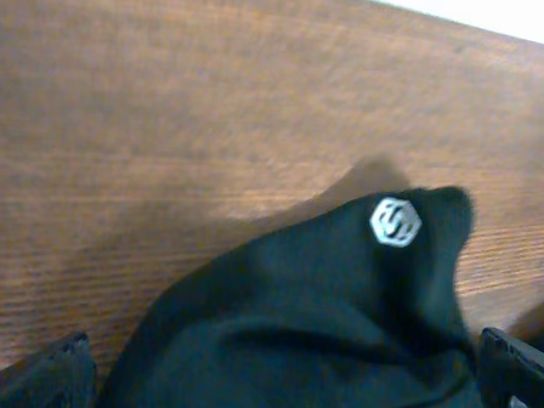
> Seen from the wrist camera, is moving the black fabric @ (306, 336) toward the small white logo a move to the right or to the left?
right
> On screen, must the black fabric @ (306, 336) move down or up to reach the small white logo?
up
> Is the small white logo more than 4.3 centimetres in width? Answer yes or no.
no
